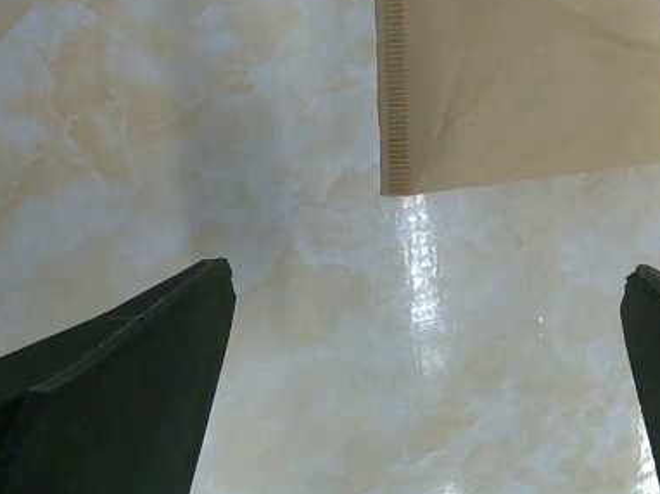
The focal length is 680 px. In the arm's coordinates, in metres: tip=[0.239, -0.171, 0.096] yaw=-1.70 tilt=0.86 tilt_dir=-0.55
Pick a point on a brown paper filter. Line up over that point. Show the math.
Brown paper filter: pixel (526, 66)
Where the gripper would land: (320, 231)
Offset right in the picture: about 0.069 m
Offset up in the picture: about 0.054 m
Picture right, in the arm's axes = (cos(yaw), sin(yaw)) = (cos(-1.70), sin(-1.70)) = (-0.129, -0.992)
Picture up, in the arm's axes = (-sin(yaw), cos(yaw)) = (0.992, -0.129)
Move = offset right * picture right + offset up * picture up = 0.069 * (-0.129, -0.992) + 0.054 * (0.992, -0.129) = (0.045, -0.075) m
New position = tip + move = (0.239, -0.171) + (0.045, -0.075) = (0.284, -0.246) m
Distance to move = sqrt(0.045^2 + (-0.075)^2) = 0.087 m
Lined up before moving (within 0.02 m)? 0.087 >= 0.02, so no
